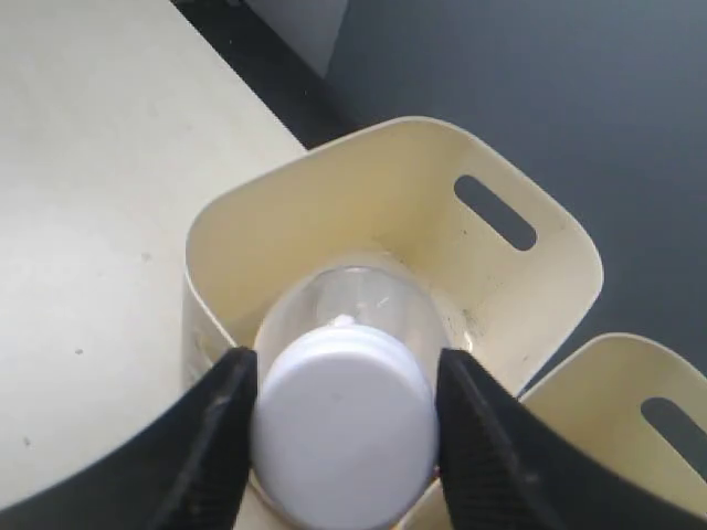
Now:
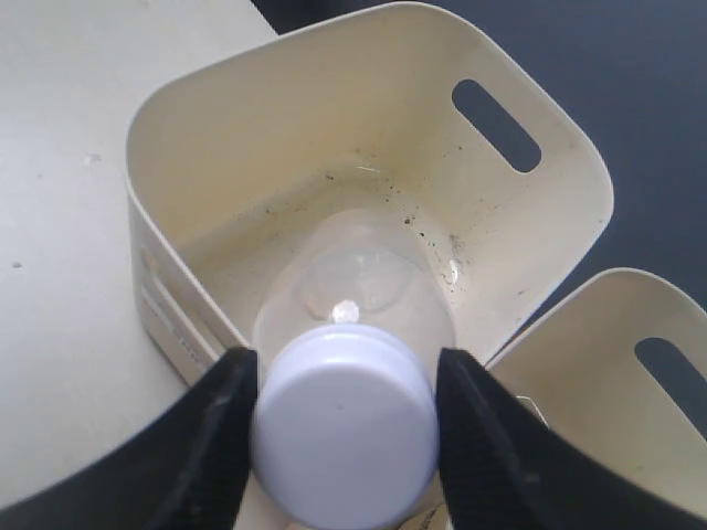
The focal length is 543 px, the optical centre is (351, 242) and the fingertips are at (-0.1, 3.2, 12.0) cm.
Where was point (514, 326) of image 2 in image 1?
[520, 386]
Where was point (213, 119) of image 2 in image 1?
[255, 220]
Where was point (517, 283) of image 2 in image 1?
[522, 350]
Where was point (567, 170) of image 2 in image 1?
[560, 248]
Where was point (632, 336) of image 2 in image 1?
[635, 396]
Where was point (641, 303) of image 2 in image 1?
[637, 364]
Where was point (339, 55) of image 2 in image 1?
[357, 163]
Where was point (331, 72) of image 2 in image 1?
[351, 176]
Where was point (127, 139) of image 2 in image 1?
[187, 237]
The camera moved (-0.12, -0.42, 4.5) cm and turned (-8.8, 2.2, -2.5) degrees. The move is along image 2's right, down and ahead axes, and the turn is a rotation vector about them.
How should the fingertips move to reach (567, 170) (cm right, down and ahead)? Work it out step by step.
Same point in image 1: (560, 248)
Lens distortion: small
Without the rotation = (560, 248) rotated by (8.8, -2.2, 2.5) degrees = (539, 173)
Parallax in x = 539 - 567 = -28 px
Pixels from centre = 539 - 351 = 188 px
Depth = (focal length × move right - pixels from centre × move ahead) / parallax = (543 × (-0.12) - 188 × 4.5) / (-28) = (-65.16 - 846) / (-28) = -911.16 / (-28) = 32.5 cm
Right of the camera = (x - centre x) × depth / focal length = (567 - 351) × 32.5 / 543 = 12.9 cm
Down from the camera = (y - centre y) × depth / focal length = (170 - 242) × 32.5 / 543 = -4.3 cm
From the fingertips = (right, down, depth) - fingertips = (12.9, -4.3, 32.5) - (-0.1, 3.2, 12.0) = (13.0, -7.5, 20.5) cm
If I closed now, would that point be between the fingertips? no
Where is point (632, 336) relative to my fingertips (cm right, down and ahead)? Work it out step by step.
Same point in image 1: (635, 396)
Lens distortion: small
Without the rotation = (635, 396) rotated by (8.8, -2.2, 2.5) degrees = (596, 318)
Parallax in x = 596 - 632 = -36 px
Pixels from centre = 596 - 351 = 245 px
Depth = (focal length × move right - pixels from centre × move ahead) / parallax = (543 × (-0.12) - 245 × 4.5) / (-36) = (-65.16 - 1102.5) / (-36) = -1167.66 / (-36) = 32.4 cm
Right of the camera ≈ 16.5 cm
Down from the camera ≈ 5.6 cm
From the fingertips = (right, down, depth) - fingertips = (16.5, 5.6, 32.4) - (-0.1, 3.2, 12.0) = (16.6, 2.4, 20.4) cm
If I closed now, would that point be between the fingertips? no
